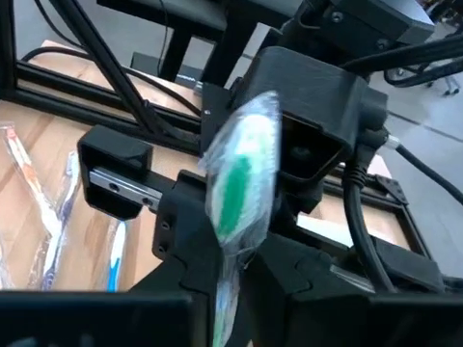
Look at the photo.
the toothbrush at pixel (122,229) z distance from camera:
0.381 metres
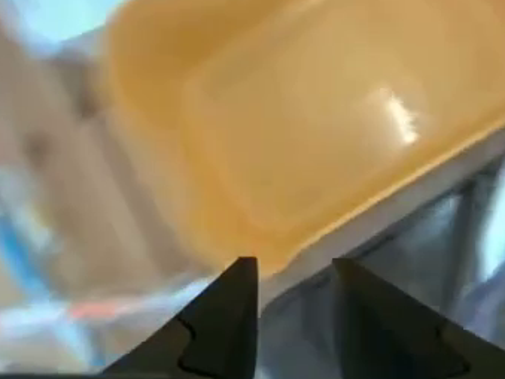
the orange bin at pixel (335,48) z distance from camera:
0.278 metres
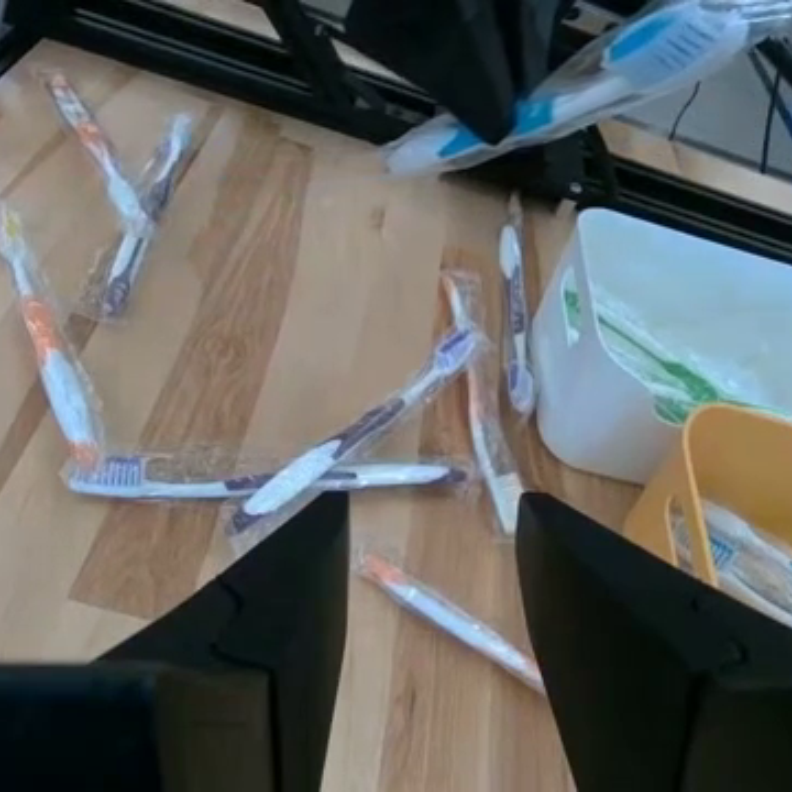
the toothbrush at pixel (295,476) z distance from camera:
0.324 metres
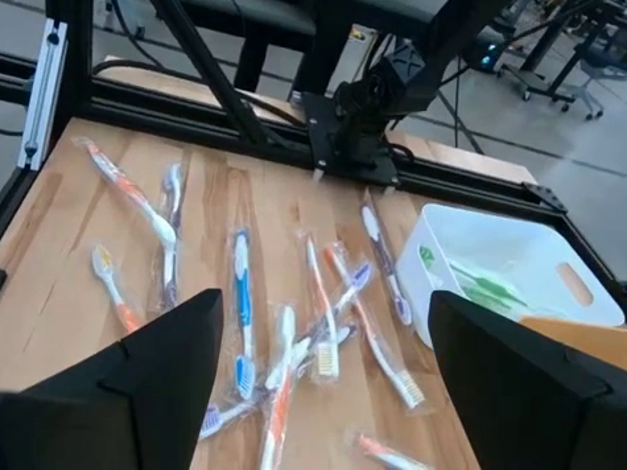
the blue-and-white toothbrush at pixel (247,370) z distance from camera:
0.325 metres
